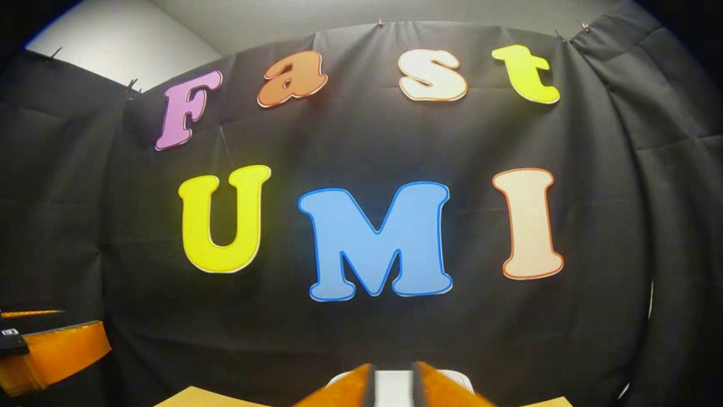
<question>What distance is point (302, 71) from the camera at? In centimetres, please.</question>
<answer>~73.9cm</answer>
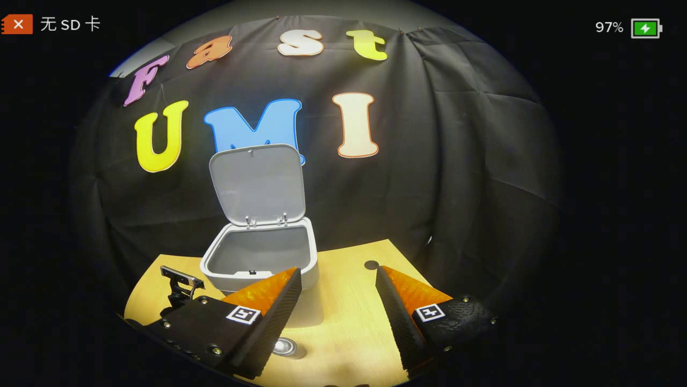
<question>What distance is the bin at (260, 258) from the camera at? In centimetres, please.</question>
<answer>~40.2cm</answer>
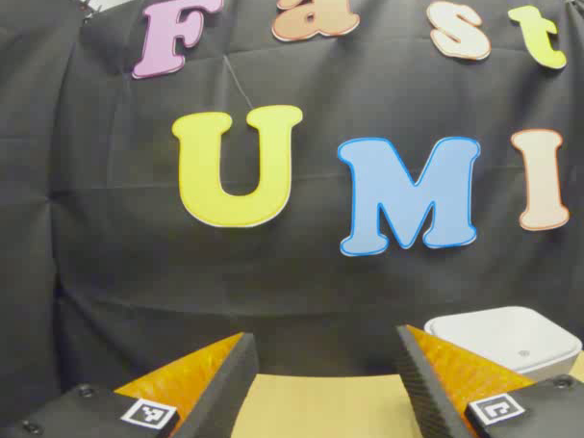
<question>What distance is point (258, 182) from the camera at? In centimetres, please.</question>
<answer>~75.7cm</answer>
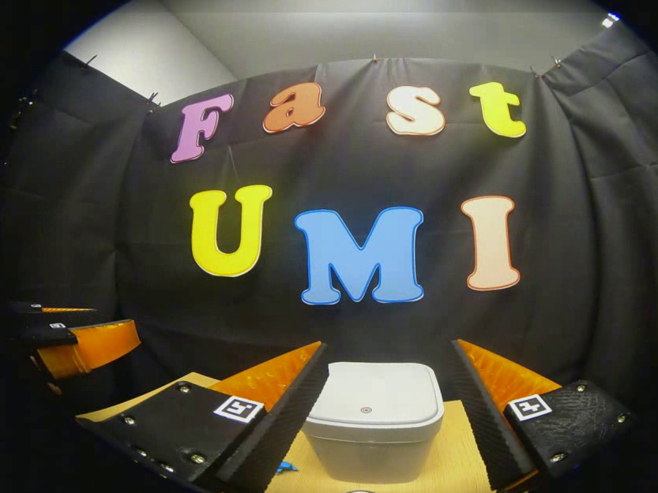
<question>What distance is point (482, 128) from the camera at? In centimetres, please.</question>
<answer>~60.6cm</answer>
